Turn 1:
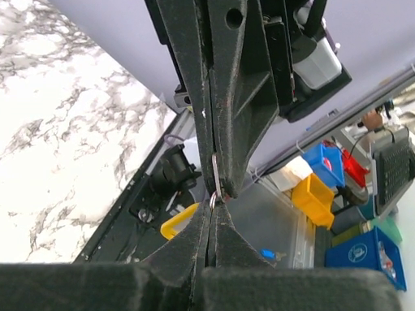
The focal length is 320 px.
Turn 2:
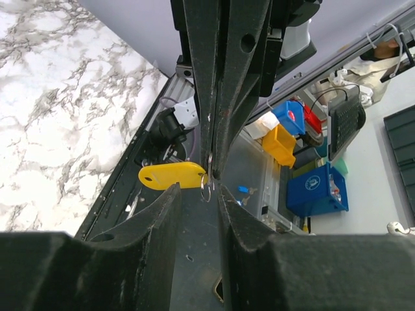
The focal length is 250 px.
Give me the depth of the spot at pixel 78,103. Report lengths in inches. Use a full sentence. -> Seen from the camera, the spot at pixel 78,103 lies at a depth of 24.5in.
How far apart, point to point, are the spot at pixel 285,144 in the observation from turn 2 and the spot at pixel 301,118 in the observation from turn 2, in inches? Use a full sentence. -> distance from the spot at pixel 285,144 in the observation from turn 2 to the spot at pixel 301,118 in the observation from turn 2 is roughly 7.0in
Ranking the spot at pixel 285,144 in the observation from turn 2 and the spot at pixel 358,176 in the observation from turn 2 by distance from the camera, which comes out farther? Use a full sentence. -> Between the spot at pixel 285,144 in the observation from turn 2 and the spot at pixel 358,176 in the observation from turn 2, the one lying at greater depth is the spot at pixel 358,176 in the observation from turn 2.
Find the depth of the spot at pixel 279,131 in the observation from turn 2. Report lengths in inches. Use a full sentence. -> The spot at pixel 279,131 in the observation from turn 2 sits 44.0in from the camera.
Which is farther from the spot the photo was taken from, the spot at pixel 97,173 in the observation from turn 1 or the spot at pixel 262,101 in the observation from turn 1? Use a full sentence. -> Given the spot at pixel 97,173 in the observation from turn 1 and the spot at pixel 262,101 in the observation from turn 1, the farther one from the lens is the spot at pixel 97,173 in the observation from turn 1.
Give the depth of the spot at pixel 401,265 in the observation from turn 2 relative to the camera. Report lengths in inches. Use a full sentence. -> Measured from the camera, the spot at pixel 401,265 in the observation from turn 2 is 1.2in away.
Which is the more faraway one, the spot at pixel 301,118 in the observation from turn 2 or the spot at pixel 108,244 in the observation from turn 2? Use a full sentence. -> Of the spot at pixel 301,118 in the observation from turn 2 and the spot at pixel 108,244 in the observation from turn 2, the camera is farther from the spot at pixel 301,118 in the observation from turn 2.
